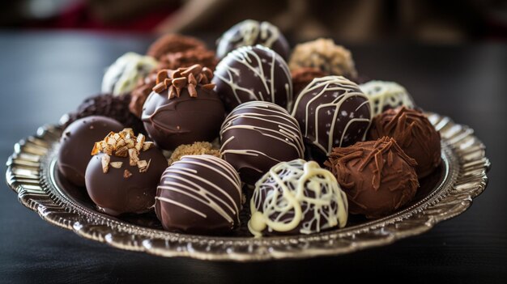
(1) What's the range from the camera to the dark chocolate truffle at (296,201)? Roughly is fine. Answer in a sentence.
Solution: The camera depth at the dark chocolate truffle at (296,201) is 12 inches.
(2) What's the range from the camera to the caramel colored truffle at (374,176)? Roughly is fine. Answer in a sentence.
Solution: The camera depth at the caramel colored truffle at (374,176) is 13 inches.
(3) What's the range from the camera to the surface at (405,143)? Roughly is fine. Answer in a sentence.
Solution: The camera depth at the surface at (405,143) is 14 inches.
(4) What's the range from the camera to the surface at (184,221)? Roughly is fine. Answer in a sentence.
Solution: The camera depth at the surface at (184,221) is 12 inches.
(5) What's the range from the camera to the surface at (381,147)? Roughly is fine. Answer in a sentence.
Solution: The camera depth at the surface at (381,147) is 13 inches.
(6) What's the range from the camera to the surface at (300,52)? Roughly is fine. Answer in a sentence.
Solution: The camera depth at the surface at (300,52) is 16 inches.
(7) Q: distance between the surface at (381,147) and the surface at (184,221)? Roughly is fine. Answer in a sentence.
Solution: The Euclidean distance from the surface at (381,147) to the surface at (184,221) measures 3 inches.
